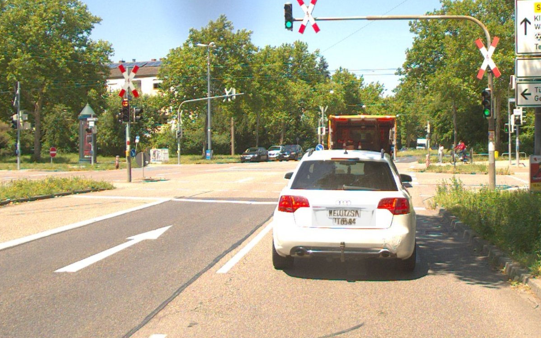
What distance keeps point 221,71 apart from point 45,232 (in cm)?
6533

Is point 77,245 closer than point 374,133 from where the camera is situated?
Yes

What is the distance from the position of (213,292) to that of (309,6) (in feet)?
61.4

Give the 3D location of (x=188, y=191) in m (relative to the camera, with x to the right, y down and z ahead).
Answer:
(-2.66, 0.68, 24.26)

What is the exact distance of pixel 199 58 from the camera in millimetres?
75378

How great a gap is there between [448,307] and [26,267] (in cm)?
547

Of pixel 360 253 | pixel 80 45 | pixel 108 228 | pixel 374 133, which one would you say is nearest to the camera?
pixel 360 253

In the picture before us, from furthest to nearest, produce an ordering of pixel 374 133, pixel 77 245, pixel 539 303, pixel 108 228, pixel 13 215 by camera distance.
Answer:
pixel 374 133 > pixel 13 215 > pixel 108 228 > pixel 77 245 > pixel 539 303

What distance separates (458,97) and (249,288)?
63.6 meters

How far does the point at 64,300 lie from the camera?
740 centimetres

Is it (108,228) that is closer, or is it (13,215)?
(108,228)

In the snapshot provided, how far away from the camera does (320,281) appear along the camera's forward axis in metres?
8.08

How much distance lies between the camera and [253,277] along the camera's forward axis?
331 inches

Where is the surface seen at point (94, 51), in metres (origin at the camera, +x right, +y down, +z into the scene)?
(-16.65, -10.70, 71.33)

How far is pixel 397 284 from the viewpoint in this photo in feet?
26.2

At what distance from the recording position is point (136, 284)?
26.5ft

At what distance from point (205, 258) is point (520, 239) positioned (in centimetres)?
413

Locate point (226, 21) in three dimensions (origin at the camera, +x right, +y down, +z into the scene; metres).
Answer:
(-4.65, -14.87, 77.62)

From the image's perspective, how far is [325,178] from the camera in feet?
27.0

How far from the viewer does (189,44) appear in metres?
80.3

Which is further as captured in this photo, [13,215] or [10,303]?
[13,215]

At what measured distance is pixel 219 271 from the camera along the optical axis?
8.80 m

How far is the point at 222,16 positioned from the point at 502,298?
71960 mm
